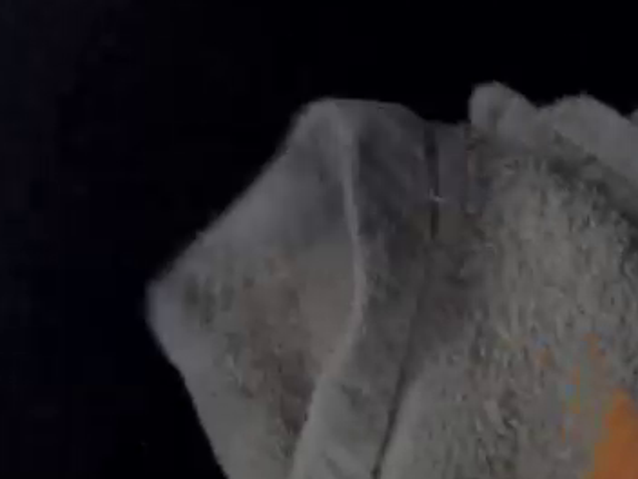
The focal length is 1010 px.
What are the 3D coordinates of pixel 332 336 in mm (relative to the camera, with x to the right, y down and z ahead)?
(2, 16, 166)

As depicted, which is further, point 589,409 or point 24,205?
point 24,205

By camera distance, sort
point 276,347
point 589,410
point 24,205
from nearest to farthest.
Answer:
point 589,410 < point 276,347 < point 24,205

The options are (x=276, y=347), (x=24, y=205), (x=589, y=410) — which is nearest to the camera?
(x=589, y=410)

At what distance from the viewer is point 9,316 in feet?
0.93

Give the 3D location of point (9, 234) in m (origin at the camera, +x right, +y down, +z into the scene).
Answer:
(-0.092, -0.002, 0.288)

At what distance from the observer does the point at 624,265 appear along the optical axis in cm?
14.8

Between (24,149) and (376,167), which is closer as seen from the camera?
(376,167)

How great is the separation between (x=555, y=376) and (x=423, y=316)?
0.02m

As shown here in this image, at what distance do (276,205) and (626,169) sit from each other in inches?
2.40

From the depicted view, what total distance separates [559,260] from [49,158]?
177 millimetres

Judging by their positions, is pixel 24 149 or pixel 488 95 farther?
pixel 24 149

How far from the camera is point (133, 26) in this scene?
27.3cm

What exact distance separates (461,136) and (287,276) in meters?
0.04

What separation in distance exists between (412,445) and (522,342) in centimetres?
2.3

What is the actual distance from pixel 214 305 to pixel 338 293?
31 millimetres

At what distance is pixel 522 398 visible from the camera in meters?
0.15

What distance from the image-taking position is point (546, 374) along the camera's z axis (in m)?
0.15

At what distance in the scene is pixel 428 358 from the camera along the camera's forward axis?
0.501ft

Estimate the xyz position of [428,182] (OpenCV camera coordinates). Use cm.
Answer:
(1.7, -0.9, 15.8)

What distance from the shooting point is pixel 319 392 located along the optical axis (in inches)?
6.08

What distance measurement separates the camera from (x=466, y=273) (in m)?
0.15

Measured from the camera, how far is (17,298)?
0.929 feet
